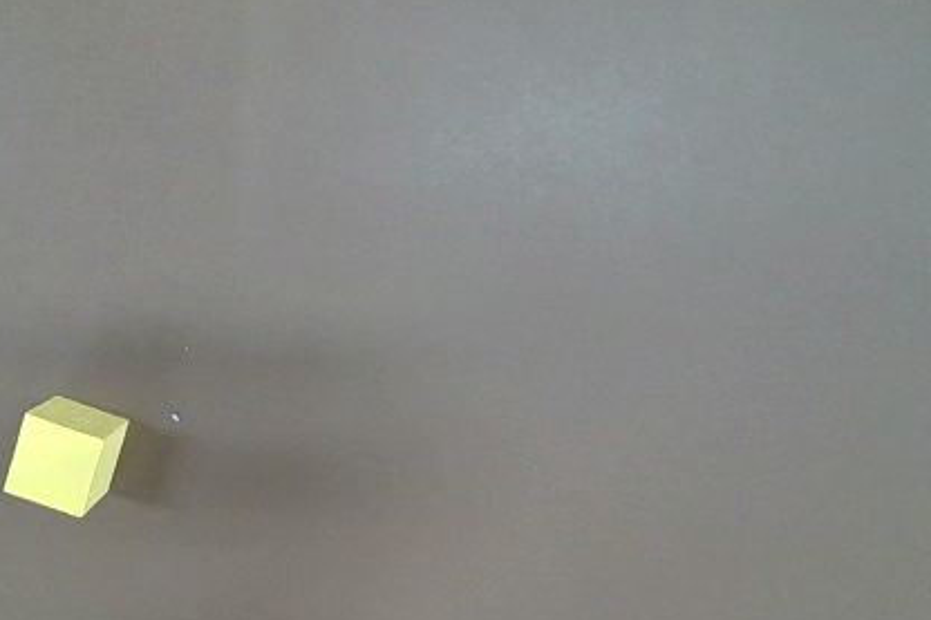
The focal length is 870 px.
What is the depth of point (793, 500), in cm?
66.4
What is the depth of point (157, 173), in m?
0.639
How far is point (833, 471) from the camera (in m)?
0.659
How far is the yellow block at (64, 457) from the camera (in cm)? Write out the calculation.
Real size ~ 8.1 cm
Endpoints: (48, 506), (84, 403)
Size in the image = sqrt((84 - 48)**2 + (506 - 403)**2) = 109 px
Distance from the camera = focal length * real size / size in the image = 870 * 8.1 / 109 = 64.7 cm
